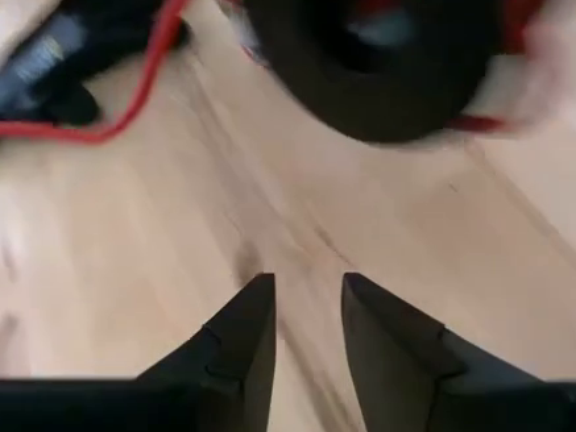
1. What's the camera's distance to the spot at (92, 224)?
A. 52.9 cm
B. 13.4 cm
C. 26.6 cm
C
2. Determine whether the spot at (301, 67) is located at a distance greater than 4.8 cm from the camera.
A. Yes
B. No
A
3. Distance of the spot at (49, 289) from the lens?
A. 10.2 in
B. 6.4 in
A
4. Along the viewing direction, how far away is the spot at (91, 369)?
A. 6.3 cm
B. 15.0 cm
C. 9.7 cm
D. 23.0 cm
D
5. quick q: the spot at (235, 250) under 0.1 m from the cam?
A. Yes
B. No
B
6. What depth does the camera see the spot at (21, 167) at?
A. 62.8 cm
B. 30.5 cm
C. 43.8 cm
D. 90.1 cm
B
